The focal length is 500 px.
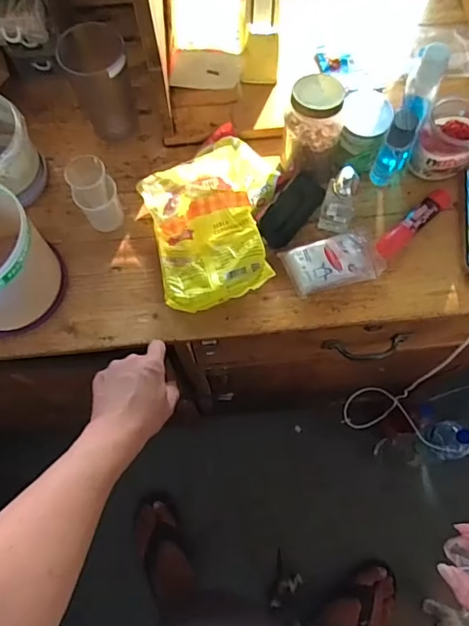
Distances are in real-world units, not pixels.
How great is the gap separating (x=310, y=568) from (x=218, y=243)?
1.040 metres

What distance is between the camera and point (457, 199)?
2.275 feet

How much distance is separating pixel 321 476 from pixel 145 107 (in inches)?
40.57

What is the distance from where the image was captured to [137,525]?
1.278 meters

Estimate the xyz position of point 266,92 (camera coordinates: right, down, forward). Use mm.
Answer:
(47, -323, 731)

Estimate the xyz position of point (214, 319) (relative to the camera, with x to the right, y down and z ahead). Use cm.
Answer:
(-2.5, 0.8, 63.8)

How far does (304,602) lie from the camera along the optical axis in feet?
4.044

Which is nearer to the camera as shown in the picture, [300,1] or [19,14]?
[19,14]

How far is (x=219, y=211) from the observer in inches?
24.98

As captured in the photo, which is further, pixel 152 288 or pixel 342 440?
pixel 342 440

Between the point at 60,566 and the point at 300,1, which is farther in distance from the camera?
the point at 300,1

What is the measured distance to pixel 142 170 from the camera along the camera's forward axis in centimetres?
71.4

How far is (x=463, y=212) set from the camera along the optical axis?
0.684 metres

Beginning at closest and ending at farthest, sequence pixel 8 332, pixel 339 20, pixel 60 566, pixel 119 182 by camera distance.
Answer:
pixel 60 566, pixel 8 332, pixel 119 182, pixel 339 20

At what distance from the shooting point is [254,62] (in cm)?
69.2

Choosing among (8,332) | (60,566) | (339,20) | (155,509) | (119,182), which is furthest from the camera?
(155,509)

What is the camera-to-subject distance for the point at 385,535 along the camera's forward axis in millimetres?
1266

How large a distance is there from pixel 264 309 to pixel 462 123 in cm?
36.7

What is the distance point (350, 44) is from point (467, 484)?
3.784 ft

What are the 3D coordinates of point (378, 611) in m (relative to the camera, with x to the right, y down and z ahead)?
(0.348, 0.722, 1.206)

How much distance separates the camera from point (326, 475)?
4.424 feet

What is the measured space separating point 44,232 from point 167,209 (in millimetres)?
168

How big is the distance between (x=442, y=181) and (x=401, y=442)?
79.7cm
